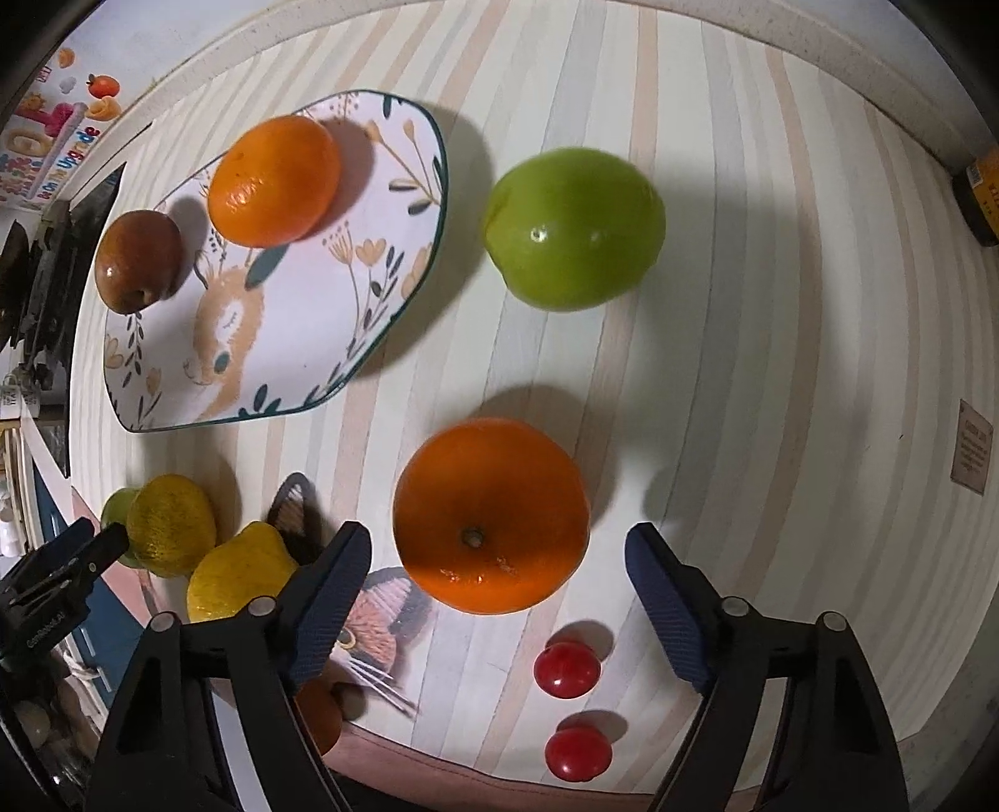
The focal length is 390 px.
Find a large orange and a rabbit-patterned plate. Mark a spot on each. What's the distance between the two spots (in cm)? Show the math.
Large orange: at (491, 511), depth ≈ 9.9 cm
Rabbit-patterned plate: at (261, 333), depth ≈ 15.6 cm
Difference across the image ≈ 12.8 cm
Depth difference = 15.6 - 9.9 = 5.7 cm
Distance = sqrt(difference across the image^2 + depth difference^2) = sqrt(12.8^2 + 5.7^2) = 14.0 cm
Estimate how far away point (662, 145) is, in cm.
12.7
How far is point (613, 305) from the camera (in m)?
0.136
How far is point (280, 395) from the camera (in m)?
0.136
